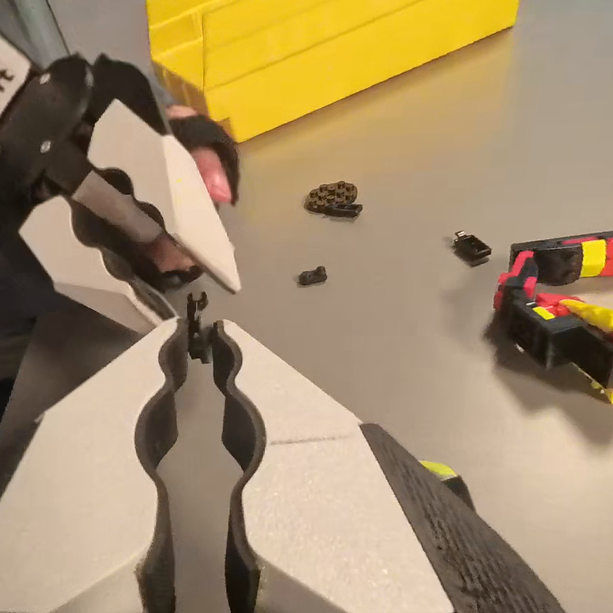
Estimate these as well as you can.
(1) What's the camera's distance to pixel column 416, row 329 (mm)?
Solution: 245 mm
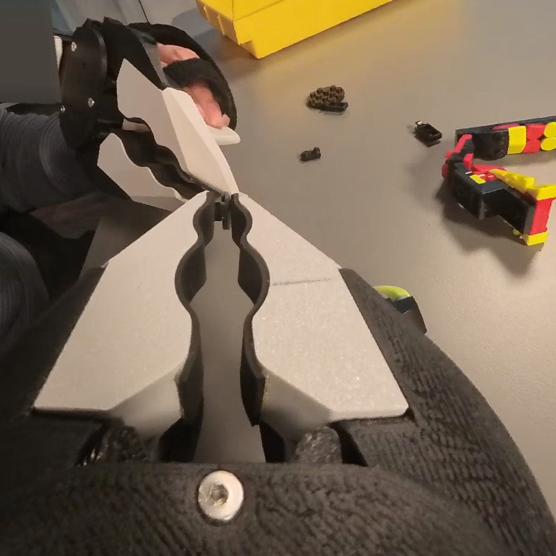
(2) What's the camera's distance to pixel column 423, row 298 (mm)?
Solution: 189 mm
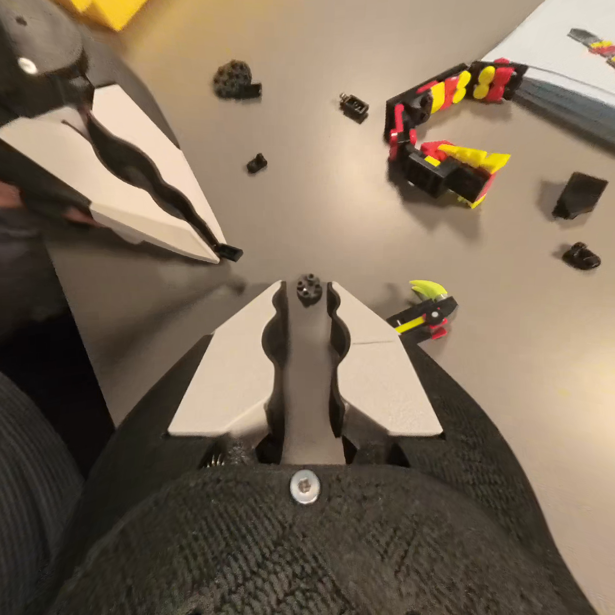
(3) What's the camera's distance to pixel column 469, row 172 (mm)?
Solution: 131 mm
